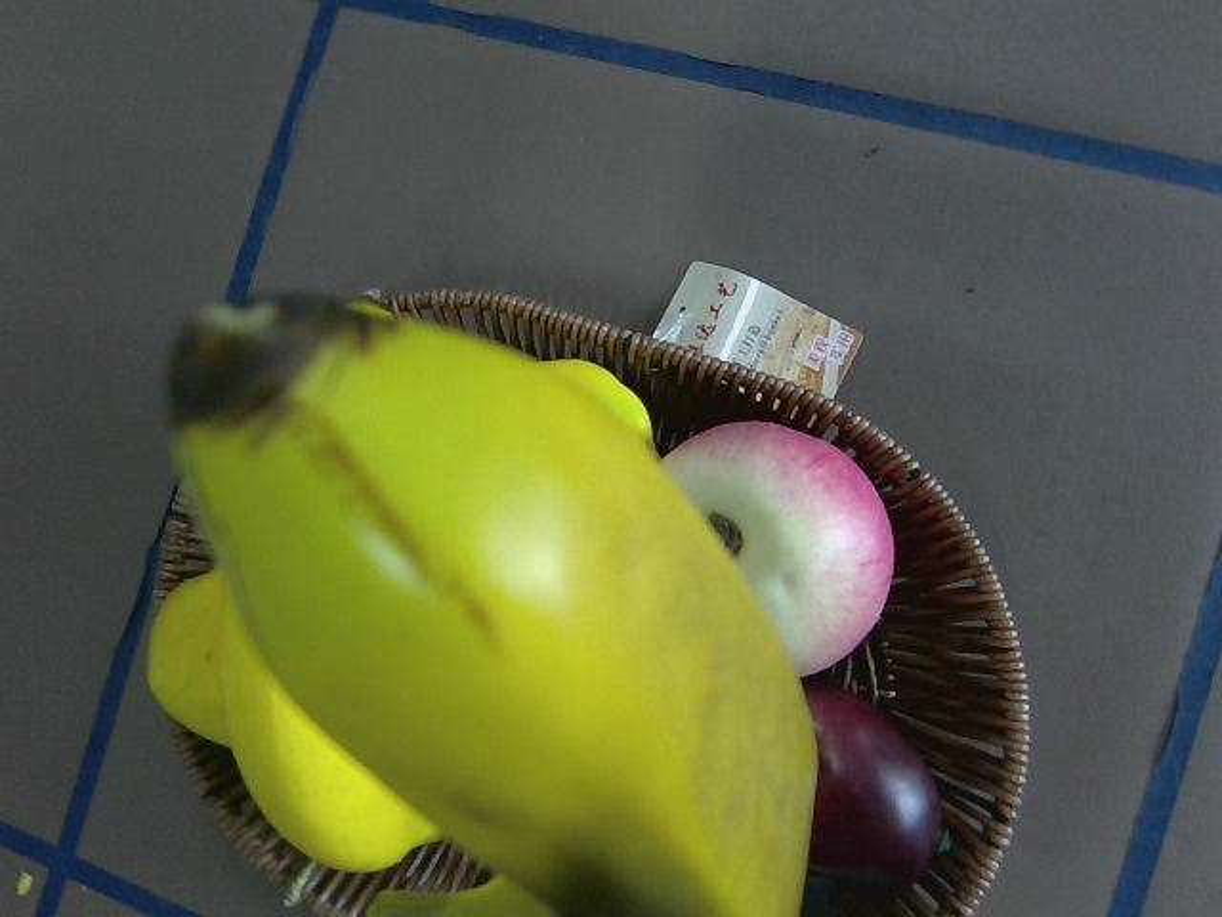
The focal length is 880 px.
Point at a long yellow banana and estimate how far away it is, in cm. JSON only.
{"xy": [472, 574], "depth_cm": 9.8}
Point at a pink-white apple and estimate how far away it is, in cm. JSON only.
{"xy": [795, 511], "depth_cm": 26.0}
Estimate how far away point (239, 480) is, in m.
0.095
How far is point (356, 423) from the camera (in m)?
0.097
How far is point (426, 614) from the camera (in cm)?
9.6
